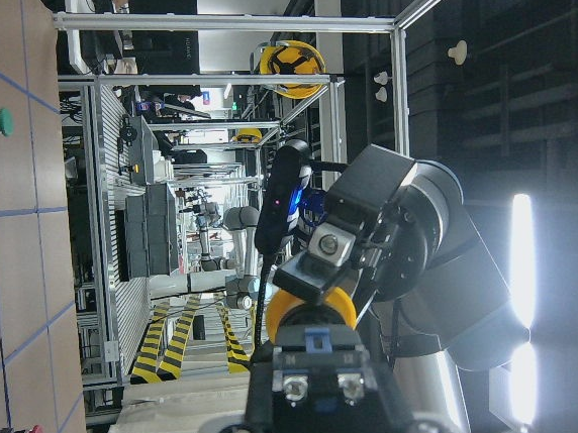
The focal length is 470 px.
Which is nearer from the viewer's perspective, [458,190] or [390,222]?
[390,222]

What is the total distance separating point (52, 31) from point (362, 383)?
1.285m

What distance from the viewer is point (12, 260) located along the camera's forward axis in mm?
809

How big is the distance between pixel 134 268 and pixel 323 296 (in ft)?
6.121

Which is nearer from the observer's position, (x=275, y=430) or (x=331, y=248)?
(x=275, y=430)

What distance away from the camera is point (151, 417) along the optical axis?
9.020 ft

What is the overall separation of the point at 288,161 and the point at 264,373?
0.646 feet

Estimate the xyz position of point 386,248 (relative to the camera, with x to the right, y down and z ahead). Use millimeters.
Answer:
(55, 18, 265)

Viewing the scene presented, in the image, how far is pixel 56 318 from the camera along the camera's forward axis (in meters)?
1.029

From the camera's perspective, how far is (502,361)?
16.03 inches

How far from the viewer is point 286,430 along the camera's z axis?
112 millimetres

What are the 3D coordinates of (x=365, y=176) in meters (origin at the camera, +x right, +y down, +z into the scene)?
(0.036, -0.019, 0.225)

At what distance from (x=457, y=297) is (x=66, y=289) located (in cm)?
100.0

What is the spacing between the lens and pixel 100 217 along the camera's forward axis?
174.1cm

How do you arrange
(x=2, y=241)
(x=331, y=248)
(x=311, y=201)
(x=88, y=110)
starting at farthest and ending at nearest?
(x=88, y=110), (x=2, y=241), (x=311, y=201), (x=331, y=248)

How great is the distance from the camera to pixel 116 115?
208.2 cm

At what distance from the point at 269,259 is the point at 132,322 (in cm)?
200.6

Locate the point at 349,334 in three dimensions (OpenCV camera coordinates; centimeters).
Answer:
(2.0, 3.9, 15.5)

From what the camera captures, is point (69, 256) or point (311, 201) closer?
point (311, 201)

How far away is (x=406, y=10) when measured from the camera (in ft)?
4.174

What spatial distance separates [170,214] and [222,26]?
0.918 meters

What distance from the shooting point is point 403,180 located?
22.8 cm

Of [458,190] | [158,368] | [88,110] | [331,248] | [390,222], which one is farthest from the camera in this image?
[158,368]
